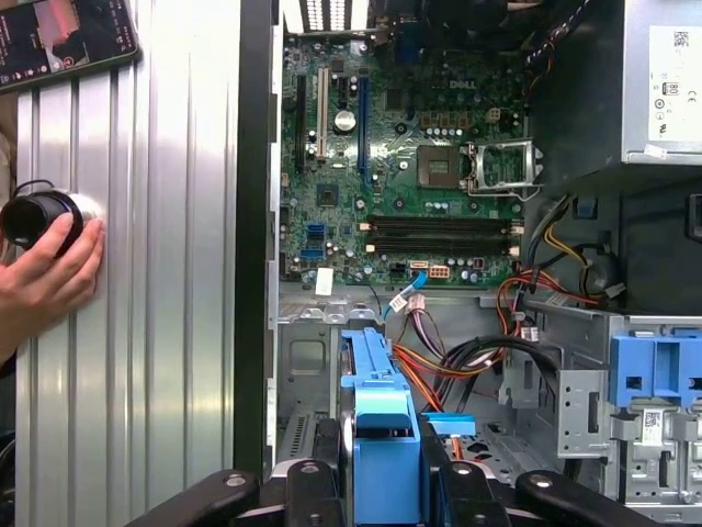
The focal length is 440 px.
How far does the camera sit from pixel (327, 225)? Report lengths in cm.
Around 42.9 cm
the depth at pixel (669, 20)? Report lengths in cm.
Around 29.4 cm
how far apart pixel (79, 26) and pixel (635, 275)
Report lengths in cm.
Around 60.1 cm
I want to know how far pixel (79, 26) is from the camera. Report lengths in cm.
Around 42.9 cm
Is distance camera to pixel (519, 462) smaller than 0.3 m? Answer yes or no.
No
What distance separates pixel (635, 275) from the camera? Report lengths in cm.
Around 41.6 cm
